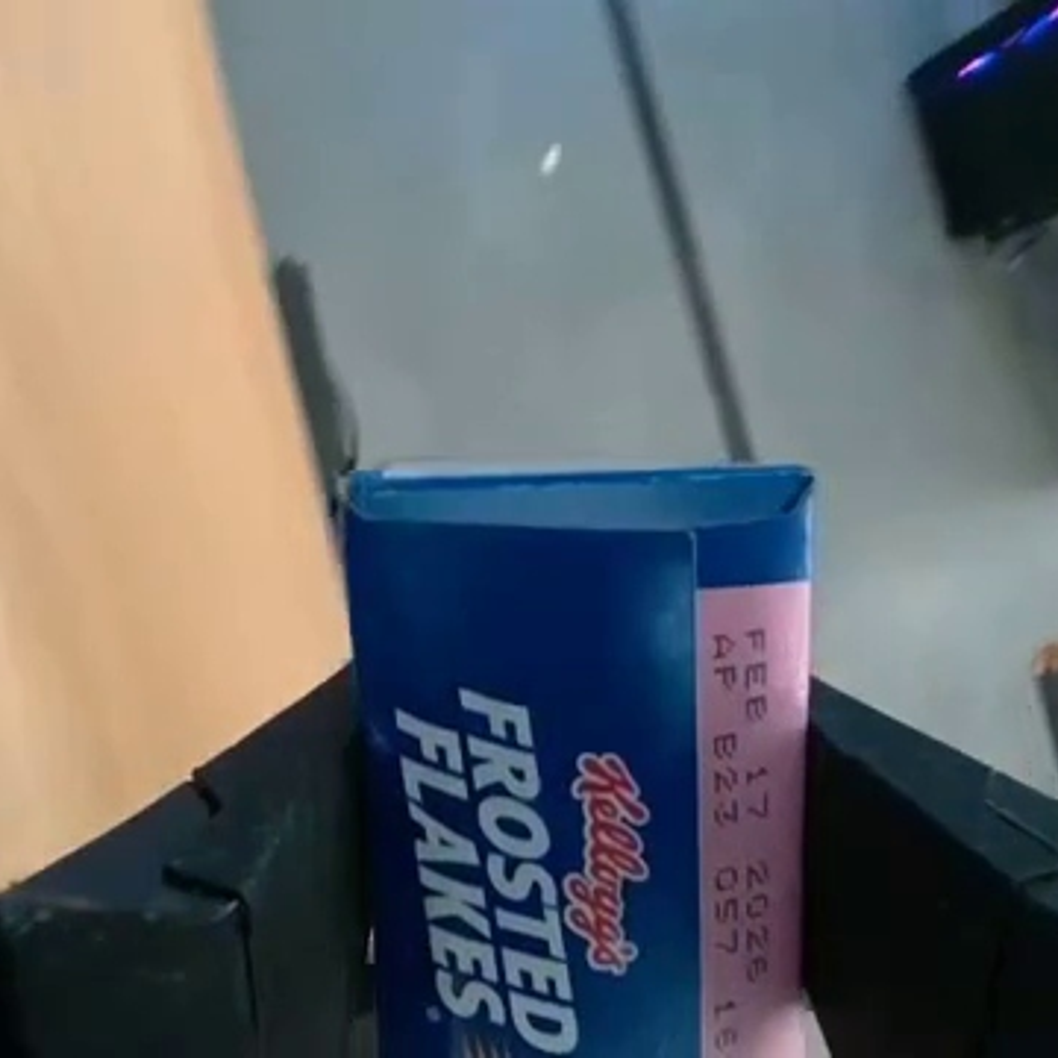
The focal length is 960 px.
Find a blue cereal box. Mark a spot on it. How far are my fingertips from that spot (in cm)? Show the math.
Where the fingertips would meet: at (579, 692), depth ≈ 10.9 cm
Blue cereal box: at (580, 601), depth ≈ 7.6 cm
Ahead = object depth - fingertip depth = 7.6 - 10.9 = -3.3 cm
Right of the fingertips ≈ -0.3 cm
Down from the fingertips ≈ -1.3 cm
Distance = sqrt(ahead^2 + right^2 + down^2) = sqrt((-3.3)^2 + (-0.3)^2 + (-1.3)^2) = 3.6 cm
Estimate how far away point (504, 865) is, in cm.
8.0
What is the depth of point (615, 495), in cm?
7.9
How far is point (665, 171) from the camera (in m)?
1.972
